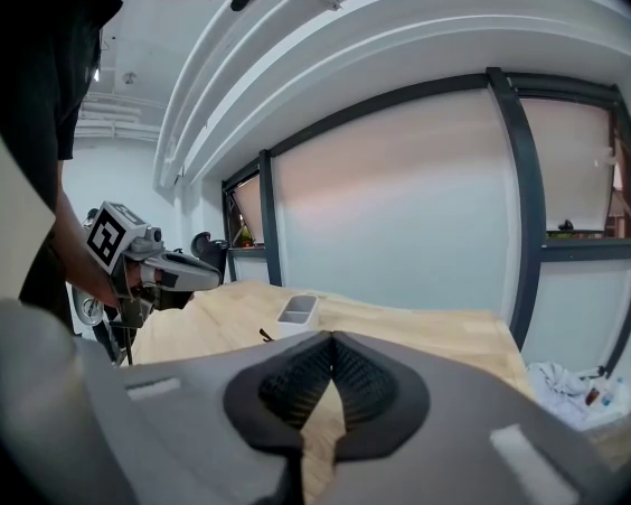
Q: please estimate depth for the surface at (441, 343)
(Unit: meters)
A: Roughly 0.314 meters.
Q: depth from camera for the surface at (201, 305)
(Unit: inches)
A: Roughly 29.1 inches.
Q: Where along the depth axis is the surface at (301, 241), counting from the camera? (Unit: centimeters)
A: Roughly 133.0 centimeters.
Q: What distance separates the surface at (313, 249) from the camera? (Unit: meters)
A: Roughly 1.257 meters.
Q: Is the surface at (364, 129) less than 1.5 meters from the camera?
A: Yes.
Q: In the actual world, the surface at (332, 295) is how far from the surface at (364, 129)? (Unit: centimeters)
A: Roughly 97.7 centimeters.
